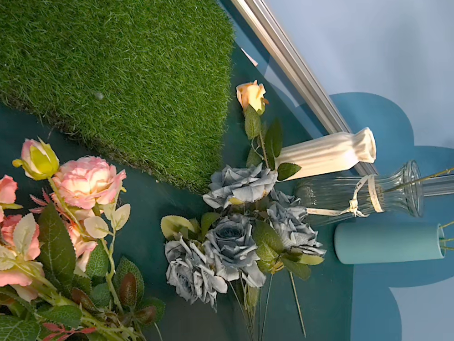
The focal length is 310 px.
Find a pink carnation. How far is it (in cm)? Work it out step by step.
Pixel: (87, 181)
Edges: (59, 168), (116, 197)
Size in pixels = sqrt((116 - 59)^2 + (197 - 168)^2) = 64 px
Real size ≈ 5.3 cm
Distance from the camera = focal length * real size / size in pixels = 310 * 5.3 / 64 = 25.7 cm
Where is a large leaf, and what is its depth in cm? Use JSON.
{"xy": [2, 340], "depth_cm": 19.4}
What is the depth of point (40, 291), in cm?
23.5
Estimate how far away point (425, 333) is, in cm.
72.4
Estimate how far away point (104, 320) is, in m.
0.285
